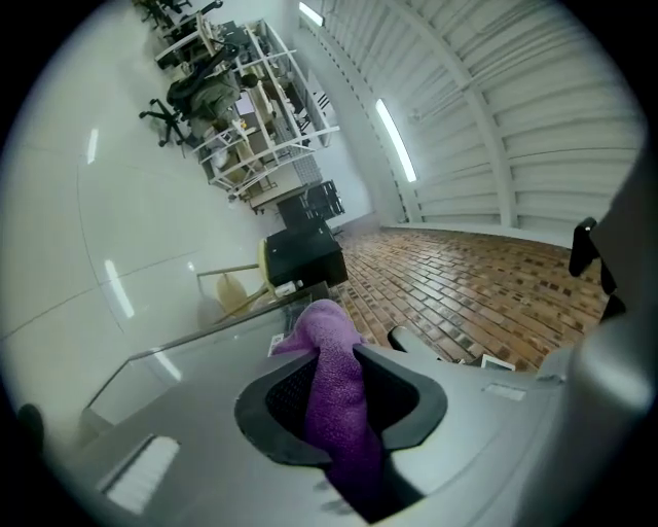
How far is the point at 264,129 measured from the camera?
165.9cm

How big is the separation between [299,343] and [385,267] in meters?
1.305

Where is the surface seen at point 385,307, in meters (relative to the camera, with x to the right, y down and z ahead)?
(0.290, 0.240, 0.842)

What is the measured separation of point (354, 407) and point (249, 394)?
6.6cm

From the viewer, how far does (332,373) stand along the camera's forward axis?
86mm

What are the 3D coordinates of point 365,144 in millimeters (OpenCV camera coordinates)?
(606, -2321, 2520)

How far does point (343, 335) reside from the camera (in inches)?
4.04

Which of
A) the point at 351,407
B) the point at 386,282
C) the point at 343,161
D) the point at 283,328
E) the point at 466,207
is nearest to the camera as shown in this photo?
the point at 351,407

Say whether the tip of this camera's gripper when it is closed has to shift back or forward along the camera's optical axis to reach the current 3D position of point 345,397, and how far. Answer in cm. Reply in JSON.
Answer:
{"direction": "back", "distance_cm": 3.2}

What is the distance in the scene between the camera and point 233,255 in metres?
1.861

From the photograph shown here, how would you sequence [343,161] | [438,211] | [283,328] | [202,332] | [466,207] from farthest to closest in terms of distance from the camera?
[343,161]
[438,211]
[466,207]
[202,332]
[283,328]

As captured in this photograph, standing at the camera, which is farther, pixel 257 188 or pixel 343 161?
pixel 343 161

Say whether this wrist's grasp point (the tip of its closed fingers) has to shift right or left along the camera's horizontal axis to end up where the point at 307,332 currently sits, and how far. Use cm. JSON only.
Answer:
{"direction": "left", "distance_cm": 2.7}

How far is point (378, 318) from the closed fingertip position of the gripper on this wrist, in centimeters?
74.4

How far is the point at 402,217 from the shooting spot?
283.4cm

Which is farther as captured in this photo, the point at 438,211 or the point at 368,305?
the point at 438,211

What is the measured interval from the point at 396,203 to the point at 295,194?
2.402 metres

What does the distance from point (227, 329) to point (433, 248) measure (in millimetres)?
1507

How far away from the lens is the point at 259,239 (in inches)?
120.90

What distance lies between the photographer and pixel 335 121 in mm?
3279

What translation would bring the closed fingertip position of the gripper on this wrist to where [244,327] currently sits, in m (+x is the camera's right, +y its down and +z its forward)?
(-0.215, 0.092, 0.205)

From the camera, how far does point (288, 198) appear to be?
394.7 centimetres

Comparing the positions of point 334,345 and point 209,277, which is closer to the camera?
point 334,345

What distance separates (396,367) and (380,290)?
997 millimetres

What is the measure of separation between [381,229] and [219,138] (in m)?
2.949

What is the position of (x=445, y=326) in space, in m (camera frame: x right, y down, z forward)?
(0.468, 0.260, 0.544)

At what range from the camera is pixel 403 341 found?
0.649ft
